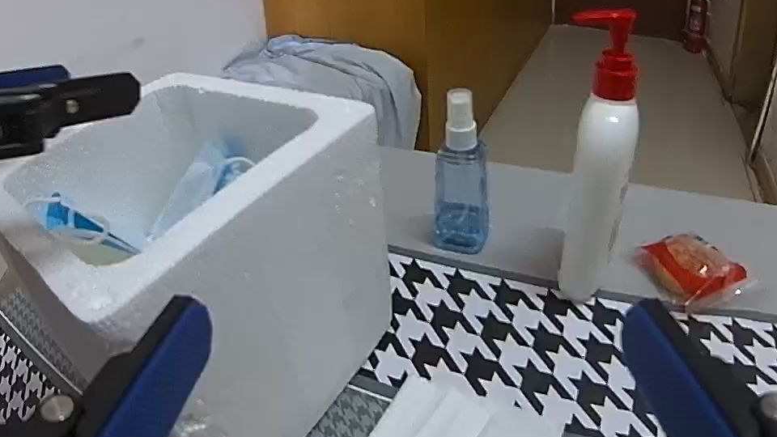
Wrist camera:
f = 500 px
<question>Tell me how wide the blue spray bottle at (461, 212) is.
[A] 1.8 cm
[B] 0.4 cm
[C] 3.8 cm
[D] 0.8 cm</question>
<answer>C</answer>
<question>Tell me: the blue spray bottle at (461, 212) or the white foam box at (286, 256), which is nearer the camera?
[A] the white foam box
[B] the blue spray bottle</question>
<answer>A</answer>
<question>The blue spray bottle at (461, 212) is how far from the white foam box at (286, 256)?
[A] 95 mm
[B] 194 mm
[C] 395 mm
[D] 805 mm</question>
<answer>B</answer>
